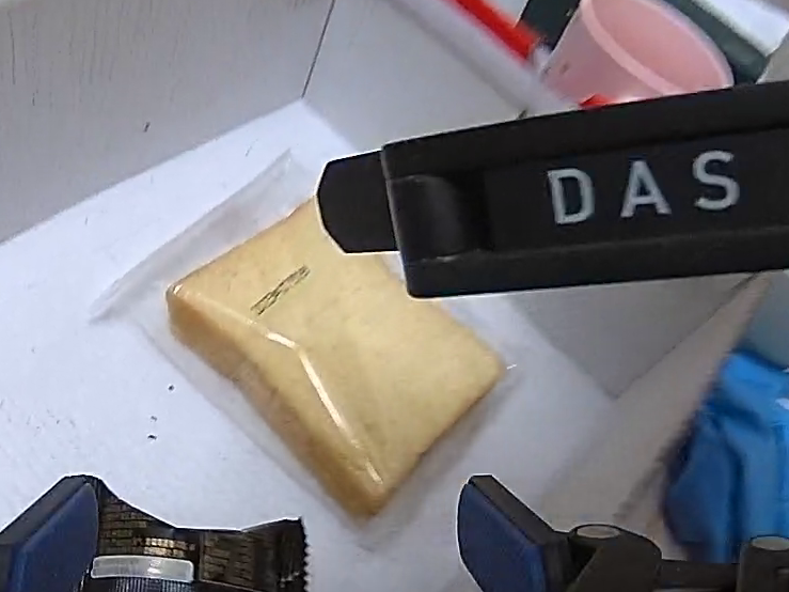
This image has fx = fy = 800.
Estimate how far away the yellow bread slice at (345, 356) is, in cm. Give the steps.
Physical size ≈ 9.6 cm
Edges: (236, 247), (433, 444)
Apparent size = √((433 - 236)² + (444 - 247)²) = 279 px
Depth = focal length · physical size / apparent size = 800 · 9.6 / 279 = 27.5 cm
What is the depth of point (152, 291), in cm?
29.9
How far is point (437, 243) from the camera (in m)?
0.093
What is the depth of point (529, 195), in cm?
8.5
